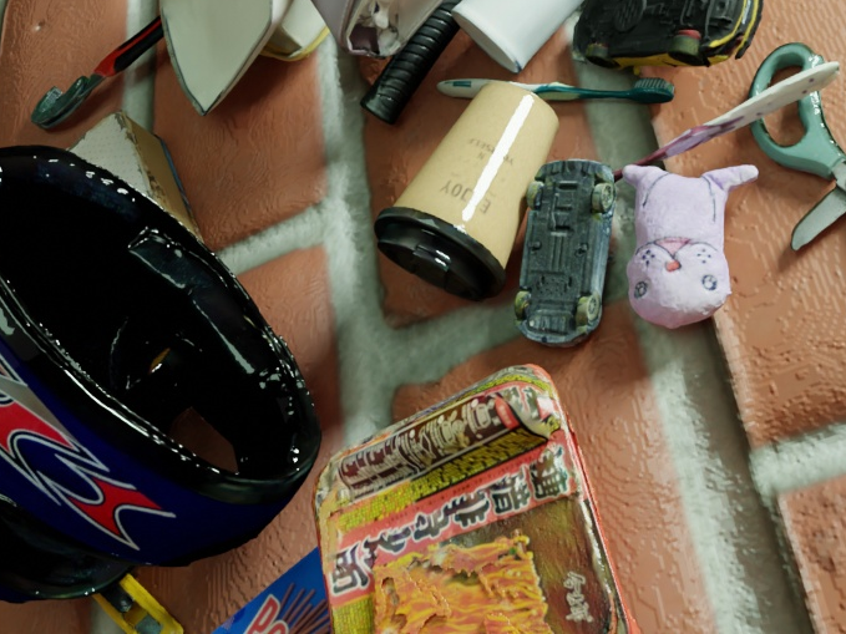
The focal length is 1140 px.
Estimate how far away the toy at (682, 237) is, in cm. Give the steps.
Opposite edges: (668, 171), (668, 328)
Physical span parallel to the image plane ≈ 9.3 cm
Span in the image = 328 − 171 = 157 px
Distance = focal length × physical span ÷ span in the image = 1140 × 9.3 ÷ 157 = 67.5 cm
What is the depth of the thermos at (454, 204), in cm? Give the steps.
Opposite edges: (510, 82), (438, 288)
Physical span parallel to the image plane ≈ 14.3 cm
Span in the image = √((510 − 438)² + (288 − 82)²) = 218 px
Distance = focal length × physical span ÷ span in the image = 1140 × 14.3 ÷ 218 = 74.8 cm
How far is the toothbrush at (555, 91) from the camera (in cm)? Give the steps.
Opposite edges: (438, 91), (675, 91)
Physical span parallel to the image plane ≈ 16.7 cm
Span in the image = 675 − 438 = 237 px
Distance = focal length × physical span ÷ span in the image = 1140 × 16.7 ÷ 237 = 80.3 cm
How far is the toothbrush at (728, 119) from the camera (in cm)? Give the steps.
Opposite edges: (638, 165), (839, 65)
Physical span parallel to the image plane ≈ 14.1 cm
Span in the image = √((839 − 638)² + (165 − 65)²) = 225 px
Distance = focal length × physical span ÷ span in the image = 1140 × 14.1 ÷ 225 = 71.4 cm
